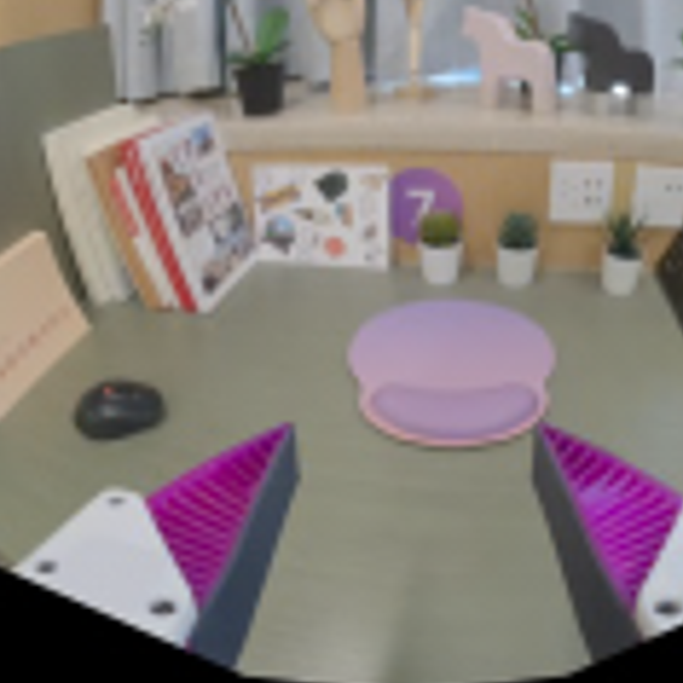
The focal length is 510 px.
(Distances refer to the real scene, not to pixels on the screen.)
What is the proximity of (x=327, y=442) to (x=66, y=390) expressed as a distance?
33.6 cm

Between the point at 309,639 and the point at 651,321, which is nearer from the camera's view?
the point at 309,639

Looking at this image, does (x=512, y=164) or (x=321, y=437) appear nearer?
(x=321, y=437)

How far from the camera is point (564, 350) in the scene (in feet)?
1.79

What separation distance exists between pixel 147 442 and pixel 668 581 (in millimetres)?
499

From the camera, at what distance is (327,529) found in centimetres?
40.1

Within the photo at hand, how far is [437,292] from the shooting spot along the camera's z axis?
0.67 meters

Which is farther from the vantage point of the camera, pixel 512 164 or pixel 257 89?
pixel 257 89

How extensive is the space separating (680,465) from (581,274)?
359mm

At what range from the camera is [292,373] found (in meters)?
0.57

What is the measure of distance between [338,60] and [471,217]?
30.1cm

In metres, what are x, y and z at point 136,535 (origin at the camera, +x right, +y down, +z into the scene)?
(-0.045, 0.044, 0.097)

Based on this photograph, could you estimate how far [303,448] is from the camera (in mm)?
478

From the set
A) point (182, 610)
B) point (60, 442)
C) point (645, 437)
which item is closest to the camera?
point (182, 610)

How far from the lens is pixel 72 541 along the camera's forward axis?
3.59 inches

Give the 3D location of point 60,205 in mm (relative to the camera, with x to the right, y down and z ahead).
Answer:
(-410, -170, 628)

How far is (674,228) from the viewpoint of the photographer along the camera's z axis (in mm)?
594

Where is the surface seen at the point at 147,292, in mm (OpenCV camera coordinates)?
(-278, -59, 686)

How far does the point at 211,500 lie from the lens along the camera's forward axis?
12.0 centimetres

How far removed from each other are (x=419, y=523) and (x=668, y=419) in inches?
10.64

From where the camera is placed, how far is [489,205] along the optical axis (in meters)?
0.66

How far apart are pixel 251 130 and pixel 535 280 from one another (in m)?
0.47

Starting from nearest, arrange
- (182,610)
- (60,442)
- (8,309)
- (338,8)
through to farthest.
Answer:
1. (182,610)
2. (60,442)
3. (8,309)
4. (338,8)
